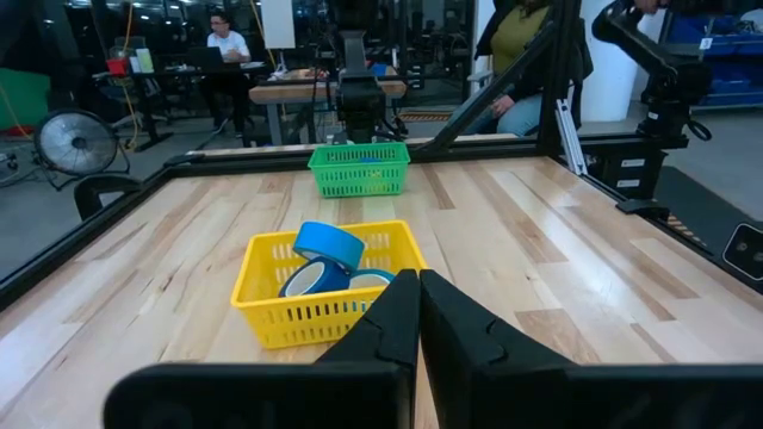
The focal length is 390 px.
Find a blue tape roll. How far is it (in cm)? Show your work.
Pixel: (327, 242)
Edges: (298, 235), (362, 255)
Span in the image = sqrt((362 - 298)^2 + (255 - 235)^2) = 67 px
True span ≈ 5.8 cm
Depth = focal length * true span / span in the image = 390 * 5.8 / 67 = 33.8 cm
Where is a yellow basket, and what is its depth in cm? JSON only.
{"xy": [295, 321], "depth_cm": 29.4}
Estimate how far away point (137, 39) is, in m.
3.81
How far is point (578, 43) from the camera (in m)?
0.70
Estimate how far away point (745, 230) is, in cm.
36.6
